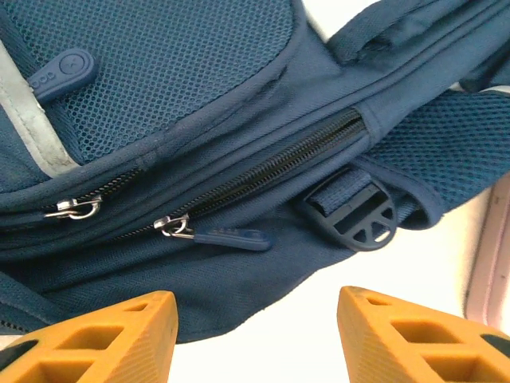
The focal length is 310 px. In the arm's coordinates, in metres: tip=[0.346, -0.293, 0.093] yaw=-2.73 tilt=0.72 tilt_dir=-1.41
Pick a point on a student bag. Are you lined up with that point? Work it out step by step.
Student bag: pixel (200, 104)
Spot straight below the gripper: (231, 290)
Offset right in the picture ≈ -0.019 m
Offset up in the picture ≈ 0.066 m
Picture right, in the arm's axes = (cos(yaw), sin(yaw)) = (cos(-2.73), sin(-2.73)) = (-0.916, -0.400)
Picture up, in the arm's axes = (-sin(yaw), cos(yaw)) = (0.400, -0.916)
Move = offset right × picture right + offset up × picture up = -0.019 × (-0.916, -0.400) + 0.066 × (0.400, -0.916) = (0.044, -0.053) m
New position = tip + move = (0.346, -0.293) + (0.044, -0.053) = (0.390, -0.346) m
Distance to move = √(0.044² + (-0.053)²) = 0.069 m
Lined up (within 0.02 m)? 0.069 ≥ 0.02, so no
